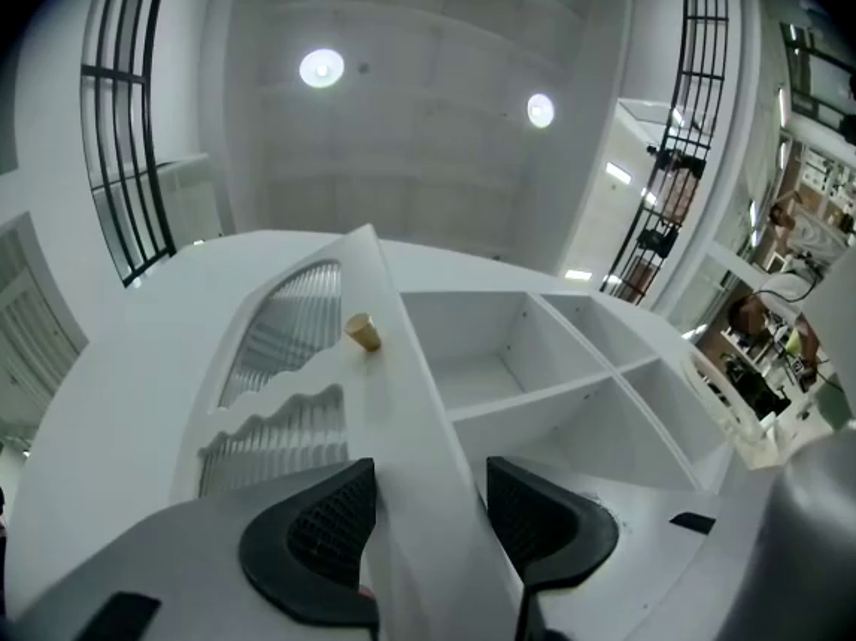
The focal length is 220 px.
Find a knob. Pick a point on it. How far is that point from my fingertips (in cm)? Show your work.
Where the fingertips would meet: pixel (439, 455), depth ≈ 11.0 cm
Knob: pixel (363, 333), depth ≈ 12.5 cm
Forward = object depth − fingertip depth = 12.5 − 11.0 = 1.5 cm
Right of the fingertips ≈ -4.3 cm
Down from the fingertips ≈ -6.4 cm
Straight-line distance = √(forward² + right² + down²) = √(1.5² + (-4.3)² + (-6.4)²) = 7.9 cm
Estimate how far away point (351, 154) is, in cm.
283.2
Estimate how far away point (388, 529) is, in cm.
8.6
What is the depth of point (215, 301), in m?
0.763
